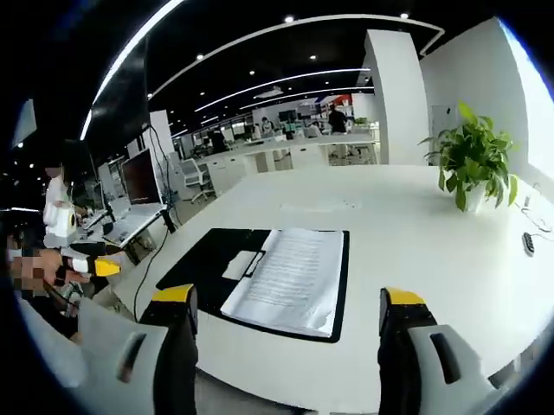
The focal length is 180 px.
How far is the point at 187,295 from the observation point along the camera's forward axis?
0.404ft

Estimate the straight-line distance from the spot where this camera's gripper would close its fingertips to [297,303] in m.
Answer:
0.191

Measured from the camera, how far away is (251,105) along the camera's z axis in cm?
510.6

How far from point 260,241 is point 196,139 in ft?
18.755

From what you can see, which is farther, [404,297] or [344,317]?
[344,317]

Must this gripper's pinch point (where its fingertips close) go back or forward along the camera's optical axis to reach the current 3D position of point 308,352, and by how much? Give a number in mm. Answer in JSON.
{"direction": "forward", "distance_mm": 85}

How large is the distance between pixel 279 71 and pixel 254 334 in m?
5.223

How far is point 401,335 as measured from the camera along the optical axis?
6.9cm

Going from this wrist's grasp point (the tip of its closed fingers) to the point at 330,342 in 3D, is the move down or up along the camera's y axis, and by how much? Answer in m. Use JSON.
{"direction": "down", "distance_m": 0.138}

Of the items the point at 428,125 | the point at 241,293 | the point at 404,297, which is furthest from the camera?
the point at 428,125

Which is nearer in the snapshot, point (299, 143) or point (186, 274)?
point (186, 274)

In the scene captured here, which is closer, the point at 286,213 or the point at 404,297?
the point at 404,297

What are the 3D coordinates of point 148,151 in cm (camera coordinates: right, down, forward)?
(-49.3, -21.7, 50.2)

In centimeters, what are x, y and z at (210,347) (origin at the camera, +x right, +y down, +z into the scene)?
(-12.6, 23.2, 22.9)

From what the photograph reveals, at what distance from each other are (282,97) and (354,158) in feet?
10.377

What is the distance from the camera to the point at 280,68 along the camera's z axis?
11.863ft

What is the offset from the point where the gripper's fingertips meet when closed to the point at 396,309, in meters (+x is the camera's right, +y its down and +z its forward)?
(0.072, 0.005, -0.032)

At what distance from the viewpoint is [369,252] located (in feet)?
1.259

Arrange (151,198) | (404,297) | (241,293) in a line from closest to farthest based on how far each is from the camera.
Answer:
1. (404,297)
2. (241,293)
3. (151,198)

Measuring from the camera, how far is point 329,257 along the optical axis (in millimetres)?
391

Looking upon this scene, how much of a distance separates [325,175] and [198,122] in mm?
5758

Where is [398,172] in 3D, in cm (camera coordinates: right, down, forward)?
(64.1, -21.9, 86.5)

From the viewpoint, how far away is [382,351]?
0.078 metres

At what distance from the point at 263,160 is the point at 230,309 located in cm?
335.0

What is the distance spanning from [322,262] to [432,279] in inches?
9.77

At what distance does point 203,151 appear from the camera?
454.9 centimetres

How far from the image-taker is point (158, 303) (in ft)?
0.335
